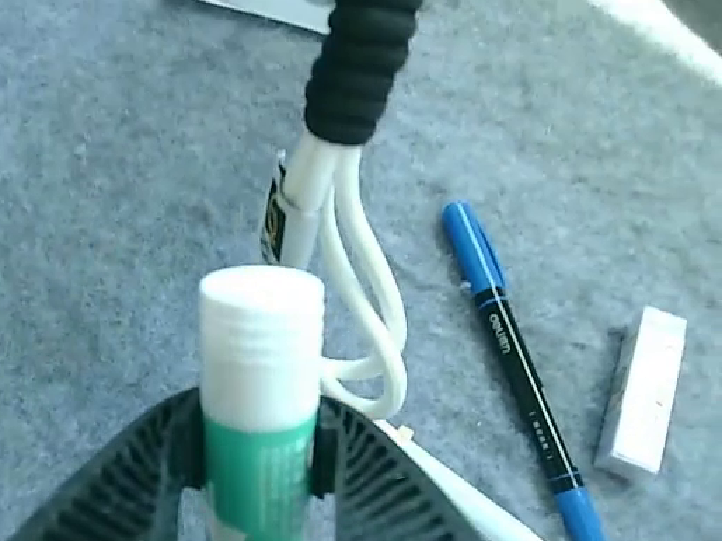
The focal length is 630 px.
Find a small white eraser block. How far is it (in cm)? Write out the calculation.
Location: (641, 388)
Endpoints: (624, 477), (660, 311)
Span in pixels = √((660 − 624)² + (477 − 311)²) = 170 px
Actual span ≈ 6.1 cm
Distance = focal length × actual span / span in pixels = 630 × 6.1 / 170 = 22.6 cm
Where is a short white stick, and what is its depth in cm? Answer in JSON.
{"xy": [485, 513], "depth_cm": 20.0}
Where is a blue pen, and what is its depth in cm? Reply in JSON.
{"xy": [519, 386], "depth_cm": 22.2}
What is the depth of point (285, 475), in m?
0.113
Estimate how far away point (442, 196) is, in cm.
26.6
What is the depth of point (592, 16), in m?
0.315
